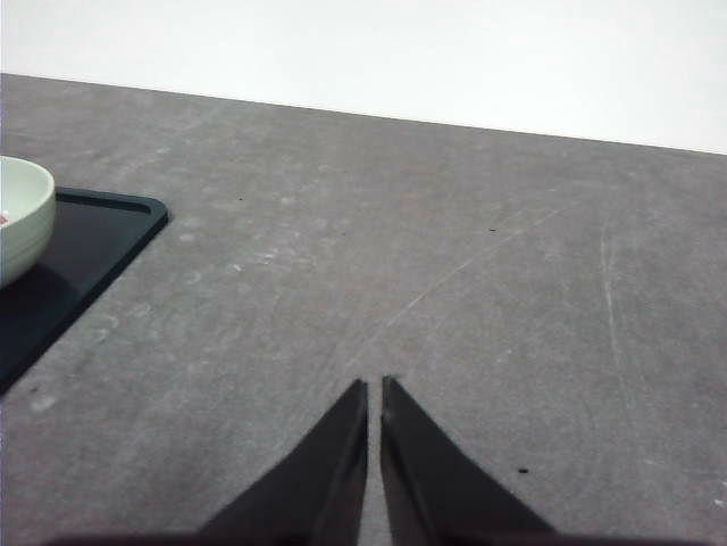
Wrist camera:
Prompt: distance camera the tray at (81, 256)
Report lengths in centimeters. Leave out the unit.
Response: 36.0

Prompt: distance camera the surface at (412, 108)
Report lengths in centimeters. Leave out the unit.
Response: 68.7

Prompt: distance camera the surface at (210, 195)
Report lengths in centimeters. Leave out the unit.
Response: 46.3

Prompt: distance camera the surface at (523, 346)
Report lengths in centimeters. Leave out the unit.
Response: 32.6

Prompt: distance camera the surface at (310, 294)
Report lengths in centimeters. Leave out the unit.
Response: 35.4

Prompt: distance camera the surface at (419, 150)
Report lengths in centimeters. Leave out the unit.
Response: 60.6

